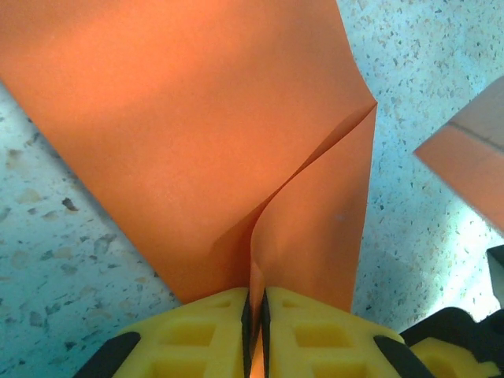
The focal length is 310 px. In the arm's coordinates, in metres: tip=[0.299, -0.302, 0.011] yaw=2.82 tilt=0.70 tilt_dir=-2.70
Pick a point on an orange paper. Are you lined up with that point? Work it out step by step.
Orange paper: pixel (214, 120)
Where the gripper would land if lowered straight down: (252, 298)
Gap right in the image ≈ -0.015 m
Gap up in the image ≈ 0.053 m
Image right, in the arm's axes = (cos(yaw), sin(yaw)) = (cos(2.82), sin(2.82)) = (-0.949, 0.316)
Image up, in the arm's axes = (-sin(yaw), cos(yaw)) = (-0.316, -0.949)
Move = gap right × image right + gap up × image up = -0.015 × (-0.949, 0.316) + 0.053 × (-0.316, -0.949) = (-0.003, -0.055) m
Target = tip + move = (0.299, -0.302) + (-0.003, -0.055) = (0.296, -0.357) m
Length of the move = √((-0.003)² + (-0.055)²) = 0.055 m
Lined up (within 0.02 m)? 0.055 ≥ 0.02, so no
